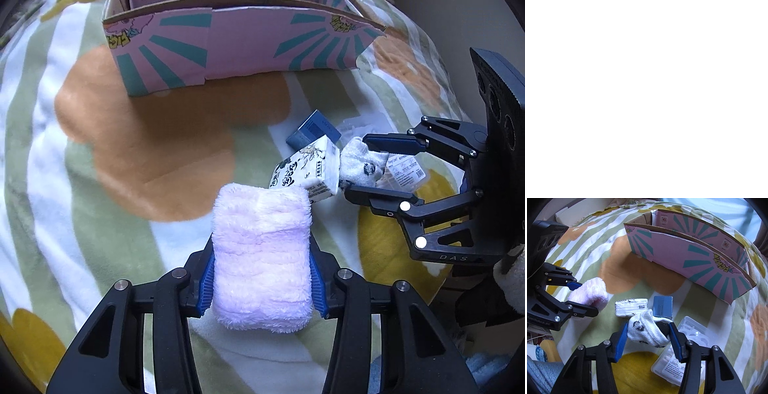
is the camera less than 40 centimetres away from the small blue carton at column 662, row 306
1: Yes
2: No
1

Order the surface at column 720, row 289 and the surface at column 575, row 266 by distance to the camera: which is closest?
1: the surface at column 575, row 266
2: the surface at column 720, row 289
2

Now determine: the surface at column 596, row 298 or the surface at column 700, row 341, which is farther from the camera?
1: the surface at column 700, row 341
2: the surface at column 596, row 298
1

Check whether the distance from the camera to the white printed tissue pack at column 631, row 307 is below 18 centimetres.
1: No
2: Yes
2

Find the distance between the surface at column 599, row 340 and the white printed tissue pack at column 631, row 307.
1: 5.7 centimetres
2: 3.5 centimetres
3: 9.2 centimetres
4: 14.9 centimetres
3

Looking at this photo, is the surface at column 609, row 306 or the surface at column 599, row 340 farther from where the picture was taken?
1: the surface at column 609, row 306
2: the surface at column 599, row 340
1

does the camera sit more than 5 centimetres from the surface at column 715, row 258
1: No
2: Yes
2

